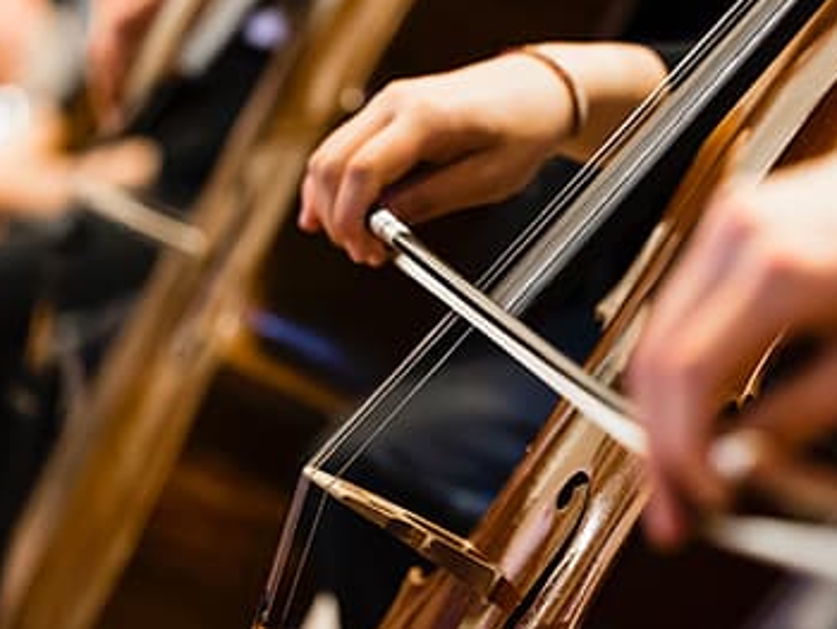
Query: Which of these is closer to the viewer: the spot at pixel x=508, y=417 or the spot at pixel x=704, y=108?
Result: the spot at pixel x=704, y=108
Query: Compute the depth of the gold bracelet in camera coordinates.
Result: 157 cm
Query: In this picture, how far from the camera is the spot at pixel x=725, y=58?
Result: 150 cm
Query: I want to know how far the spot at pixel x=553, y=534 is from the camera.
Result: 145 cm
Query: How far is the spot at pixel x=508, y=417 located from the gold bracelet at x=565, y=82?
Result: 26 cm
